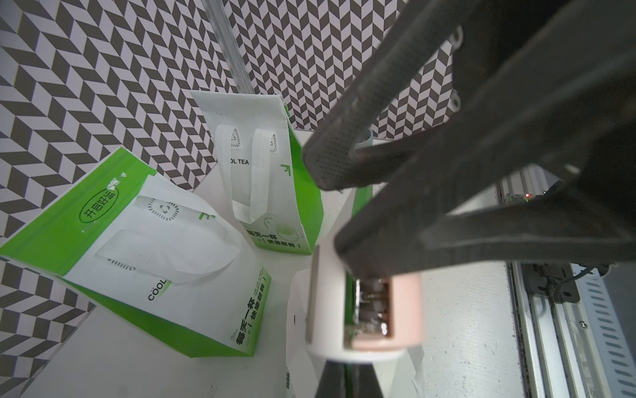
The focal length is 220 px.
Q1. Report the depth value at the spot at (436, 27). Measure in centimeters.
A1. 6.2 cm.

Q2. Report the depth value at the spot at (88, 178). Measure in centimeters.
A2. 18.4 cm.

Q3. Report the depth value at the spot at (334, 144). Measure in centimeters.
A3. 7.6 cm.

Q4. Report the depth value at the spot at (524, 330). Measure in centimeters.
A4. 33.0 cm.

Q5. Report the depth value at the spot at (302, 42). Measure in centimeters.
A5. 56.1 cm.

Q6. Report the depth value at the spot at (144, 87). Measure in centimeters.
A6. 43.4 cm.

